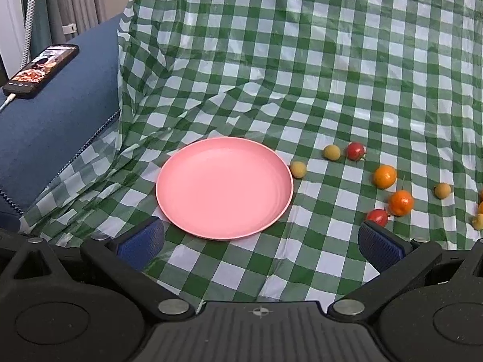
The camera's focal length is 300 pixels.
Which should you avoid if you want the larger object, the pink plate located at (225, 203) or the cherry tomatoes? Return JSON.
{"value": "the cherry tomatoes"}
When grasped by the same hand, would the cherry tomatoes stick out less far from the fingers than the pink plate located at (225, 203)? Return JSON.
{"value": "yes"}
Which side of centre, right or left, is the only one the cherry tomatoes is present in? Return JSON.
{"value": "right"}
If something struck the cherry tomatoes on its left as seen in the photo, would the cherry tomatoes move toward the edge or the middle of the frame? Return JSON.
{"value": "the edge"}
